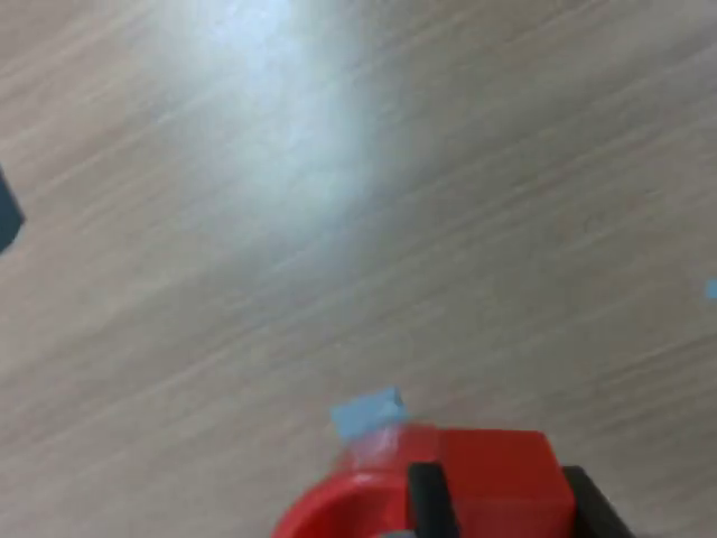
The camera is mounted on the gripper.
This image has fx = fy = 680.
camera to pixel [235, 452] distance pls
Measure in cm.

32.3cm

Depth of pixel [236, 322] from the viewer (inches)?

12.4in

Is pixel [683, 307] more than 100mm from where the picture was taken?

Yes

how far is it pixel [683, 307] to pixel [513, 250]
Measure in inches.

2.8in

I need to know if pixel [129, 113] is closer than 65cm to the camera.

Yes

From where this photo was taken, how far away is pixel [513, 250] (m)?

0.290m

